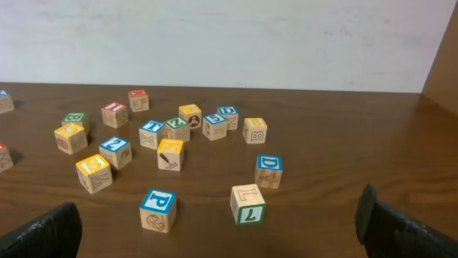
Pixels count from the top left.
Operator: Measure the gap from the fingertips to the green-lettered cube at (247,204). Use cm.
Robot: 20.1 cm
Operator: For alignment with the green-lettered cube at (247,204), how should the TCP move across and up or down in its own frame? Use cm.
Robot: right by 3.1 cm, then down by 12.2 cm
